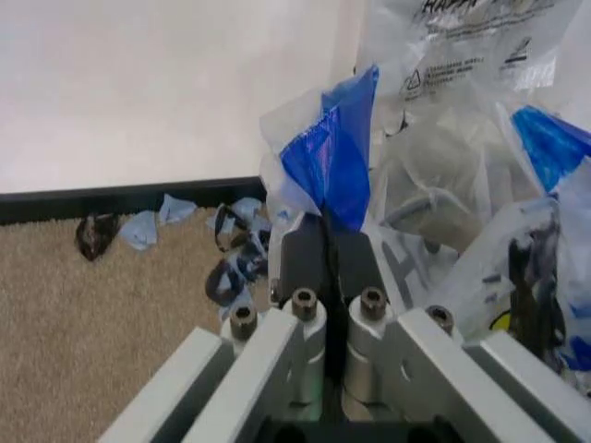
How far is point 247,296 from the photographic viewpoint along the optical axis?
47.5 cm

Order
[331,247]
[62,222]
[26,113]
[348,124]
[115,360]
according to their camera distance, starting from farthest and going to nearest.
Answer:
[62,222] → [115,360] → [26,113] → [348,124] → [331,247]

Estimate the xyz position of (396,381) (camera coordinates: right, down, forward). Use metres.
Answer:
(0.027, 0.031, 0.079)

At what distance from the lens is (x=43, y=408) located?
0.38 meters

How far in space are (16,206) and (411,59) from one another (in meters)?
0.58

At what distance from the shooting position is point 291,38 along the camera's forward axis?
362 mm

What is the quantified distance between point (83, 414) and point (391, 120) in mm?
480

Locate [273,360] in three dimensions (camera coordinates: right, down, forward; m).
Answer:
(-0.004, 0.023, 0.068)

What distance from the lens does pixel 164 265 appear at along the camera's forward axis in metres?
0.48

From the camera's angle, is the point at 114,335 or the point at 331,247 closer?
the point at 331,247

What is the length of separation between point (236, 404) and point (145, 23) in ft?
1.17

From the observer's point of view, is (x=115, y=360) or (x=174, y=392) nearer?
(x=174, y=392)

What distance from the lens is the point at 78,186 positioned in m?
0.46

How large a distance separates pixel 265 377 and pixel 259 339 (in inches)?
0.40

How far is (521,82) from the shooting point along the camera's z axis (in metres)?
0.42

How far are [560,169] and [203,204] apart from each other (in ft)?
1.52

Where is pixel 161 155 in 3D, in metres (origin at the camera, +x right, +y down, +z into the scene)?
(-0.194, -0.076, 0.444)

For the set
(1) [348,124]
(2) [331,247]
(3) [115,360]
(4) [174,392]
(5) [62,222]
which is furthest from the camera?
(5) [62,222]

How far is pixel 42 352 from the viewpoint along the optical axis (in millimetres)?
408

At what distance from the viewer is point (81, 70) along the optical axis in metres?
0.34

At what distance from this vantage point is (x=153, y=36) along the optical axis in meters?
0.33

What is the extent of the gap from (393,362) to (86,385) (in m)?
0.46
